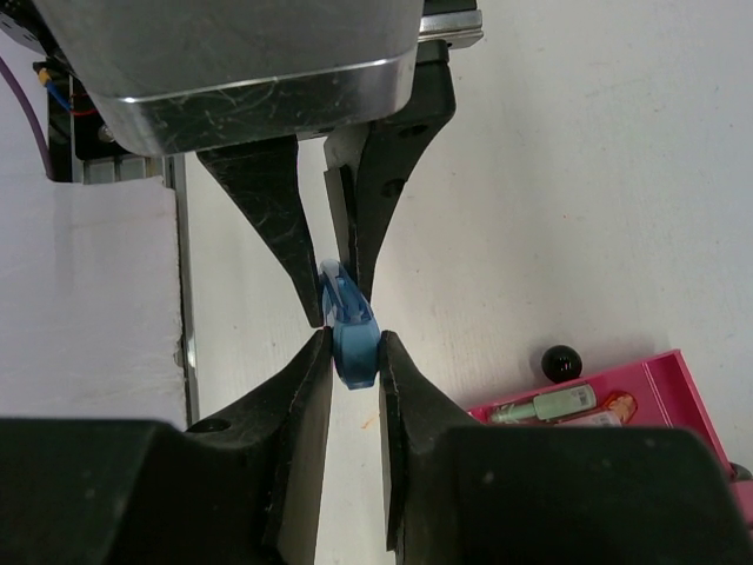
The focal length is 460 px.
Width across the round black knob at (560, 361), please. (in cm)
2.9 cm
Find the distance between the round black knob at (560, 361) and the camera. (in cm)
35.6 cm
